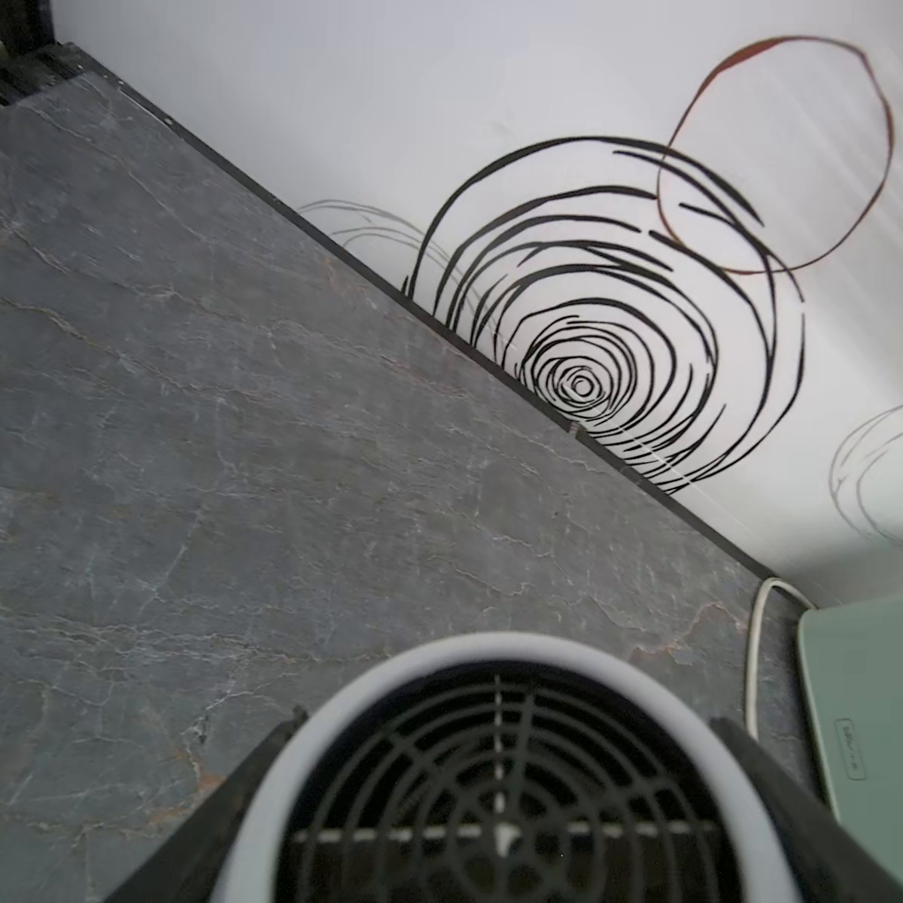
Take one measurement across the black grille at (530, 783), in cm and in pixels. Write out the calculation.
True size ≈ 5.4 cm
Edges: (306, 783), (701, 783)
Size in pixels = 701 - 306 = 395 px
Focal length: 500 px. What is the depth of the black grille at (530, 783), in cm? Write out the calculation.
Distance = focal length · true size / size in pixels = 500 · 5.4 / 395 = 6.8 cm
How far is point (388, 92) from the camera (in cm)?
30.8
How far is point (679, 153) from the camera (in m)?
0.292
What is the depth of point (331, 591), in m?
0.265
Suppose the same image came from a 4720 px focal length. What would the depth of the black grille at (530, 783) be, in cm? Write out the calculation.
Distance = focal length · true size / size in pixels = 4720 · 5.4 / 395 = 64.5 cm
